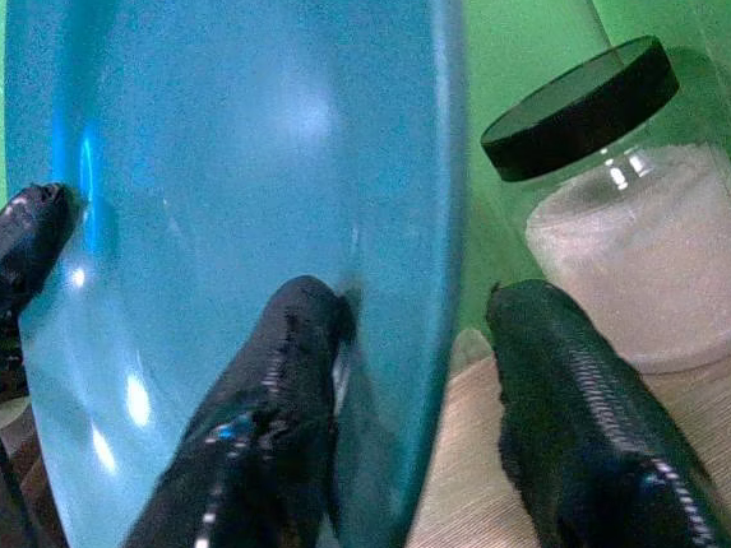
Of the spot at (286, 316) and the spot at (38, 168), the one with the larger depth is the spot at (38, 168).
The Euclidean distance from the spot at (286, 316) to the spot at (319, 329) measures 0.6 cm.
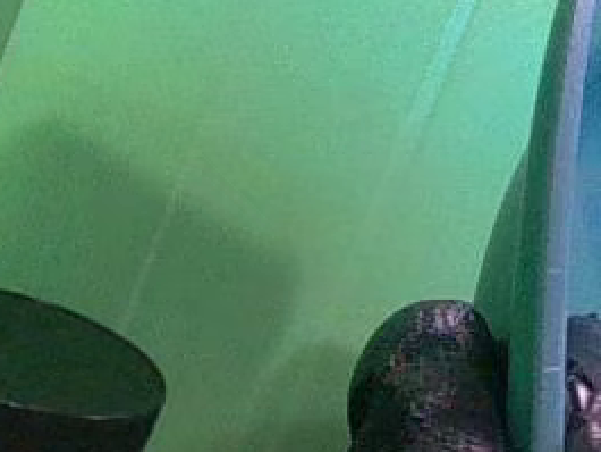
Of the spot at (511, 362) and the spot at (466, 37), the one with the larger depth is the spot at (466, 37).
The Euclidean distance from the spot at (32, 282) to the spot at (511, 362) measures 34.3 cm.
